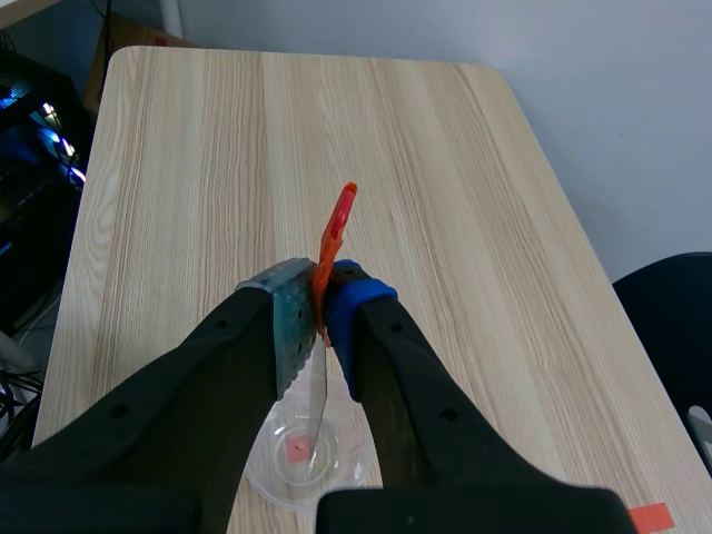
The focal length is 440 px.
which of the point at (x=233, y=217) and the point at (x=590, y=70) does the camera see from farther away the point at (x=590, y=70)
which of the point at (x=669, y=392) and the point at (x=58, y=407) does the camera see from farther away the point at (x=669, y=392)
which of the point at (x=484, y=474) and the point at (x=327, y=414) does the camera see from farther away the point at (x=327, y=414)
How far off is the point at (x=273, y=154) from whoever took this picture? 0.544 m
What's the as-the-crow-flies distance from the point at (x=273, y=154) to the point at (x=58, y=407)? 0.348 m
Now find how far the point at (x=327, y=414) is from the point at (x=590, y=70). 0.633 m
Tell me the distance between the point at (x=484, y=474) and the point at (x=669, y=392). 0.622 m
